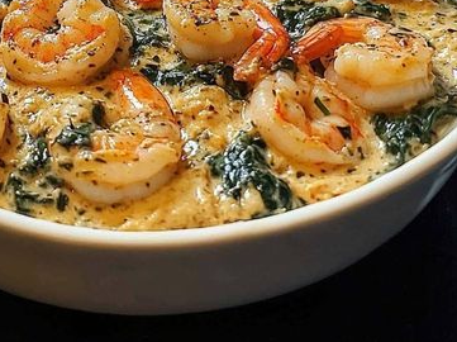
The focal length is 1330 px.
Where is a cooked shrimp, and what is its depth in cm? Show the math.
Location: (371, 61)
Opposite edges: (304, 36), (433, 85)
Size in the image = sqrt((433 - 304)^2 + (85 - 36)^2) = 138 px
Actual size ≈ 5.2 cm
Depth = focal length * actual size / size in the image = 1330 * 5.2 / 138 = 50.1 cm
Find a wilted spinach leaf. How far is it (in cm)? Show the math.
Location: (251, 172)
Opposite edges: (223, 151), (293, 207)
Size in the image = sqrt((293 - 223)^2 + (207 - 151)^2) = 90 px
Actual size ≈ 3.2 cm
Depth = focal length * actual size / size in the image = 1330 * 3.2 / 90 = 47.3 cm
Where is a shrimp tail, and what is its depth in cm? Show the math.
Location: (262, 44)
Opposite edges: (250, 81), (271, 13)
Size in the image = sqrt((271 - 250)^2 + (81 - 13)^2) = 71 px
Actual size ≈ 2.8 cm
Depth = focal length * actual size / size in the image = 1330 * 2.8 / 71 = 52.5 cm
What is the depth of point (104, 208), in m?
0.468
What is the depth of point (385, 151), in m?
0.494
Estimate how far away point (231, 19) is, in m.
0.526
